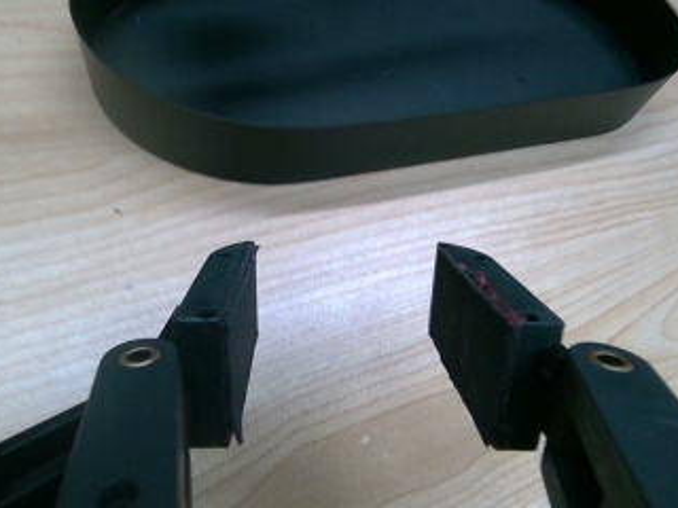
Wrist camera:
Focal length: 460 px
nearer the camera? the point at (327, 37) or the point at (611, 250)
point at (611, 250)

So how far away from us is the point at (206, 149) in this picture? Measure in inches. Just the number.
6.3

Check whether the point at (437, 388) lies at a greater depth than the point at (583, 170). (Y/N)
N.

What distance is the point at (418, 189) from the camera at? Measure in inches. Just the number.
7.5

